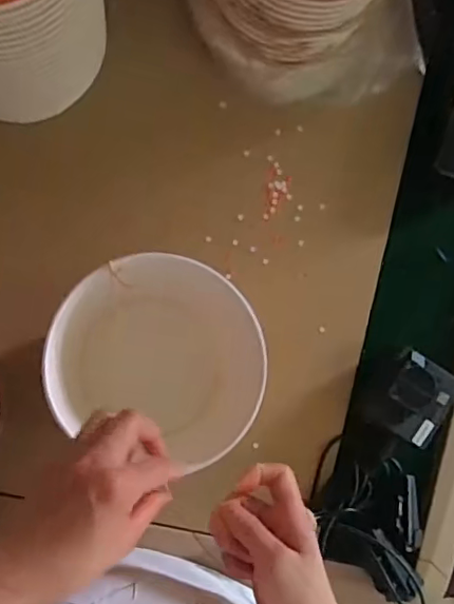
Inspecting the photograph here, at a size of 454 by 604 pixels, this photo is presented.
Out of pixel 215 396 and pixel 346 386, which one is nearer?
pixel 215 396

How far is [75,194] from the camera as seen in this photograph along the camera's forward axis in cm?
58.3

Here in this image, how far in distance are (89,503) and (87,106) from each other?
40.9 centimetres

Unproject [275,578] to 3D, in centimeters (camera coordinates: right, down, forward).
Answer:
(3.0, 17.2, 34.4)

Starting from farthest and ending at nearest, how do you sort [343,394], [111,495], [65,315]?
[343,394] > [65,315] > [111,495]

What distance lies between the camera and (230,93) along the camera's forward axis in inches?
24.02

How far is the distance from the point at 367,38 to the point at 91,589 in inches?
20.83

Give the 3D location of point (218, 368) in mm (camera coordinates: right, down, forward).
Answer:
(-8, 62, 529)

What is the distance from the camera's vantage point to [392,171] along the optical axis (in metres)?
0.627

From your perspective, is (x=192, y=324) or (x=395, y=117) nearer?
(x=192, y=324)

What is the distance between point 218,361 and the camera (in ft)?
1.735

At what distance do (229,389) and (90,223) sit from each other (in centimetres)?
21.0

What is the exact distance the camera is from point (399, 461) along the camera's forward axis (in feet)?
1.930

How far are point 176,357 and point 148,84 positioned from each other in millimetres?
272

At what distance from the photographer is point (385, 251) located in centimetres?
61.6

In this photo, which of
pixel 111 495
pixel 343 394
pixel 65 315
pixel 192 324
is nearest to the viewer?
pixel 111 495

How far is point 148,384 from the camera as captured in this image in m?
0.514

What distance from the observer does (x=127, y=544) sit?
0.338 meters

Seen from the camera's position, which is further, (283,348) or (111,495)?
(283,348)

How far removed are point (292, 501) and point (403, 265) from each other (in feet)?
1.015

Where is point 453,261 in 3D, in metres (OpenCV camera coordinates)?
(0.221, -0.035, 0.603)

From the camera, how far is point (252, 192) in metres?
0.599

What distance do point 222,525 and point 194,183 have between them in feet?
1.128
